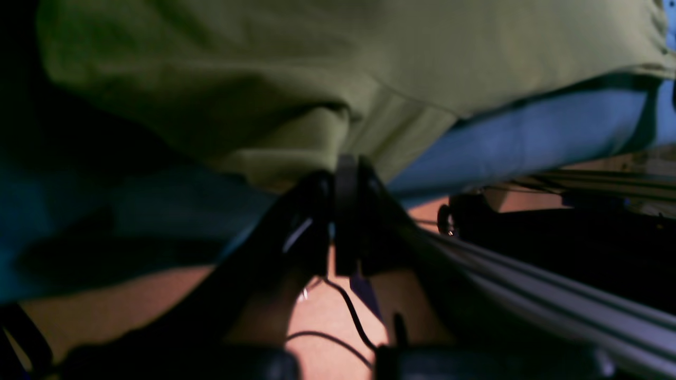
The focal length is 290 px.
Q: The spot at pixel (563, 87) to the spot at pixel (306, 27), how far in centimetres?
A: They're about 23.4 cm apart.
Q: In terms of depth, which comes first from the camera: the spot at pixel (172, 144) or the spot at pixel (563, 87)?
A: Going with the spot at pixel (172, 144).
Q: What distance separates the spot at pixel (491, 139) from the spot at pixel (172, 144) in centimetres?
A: About 21.5 cm.
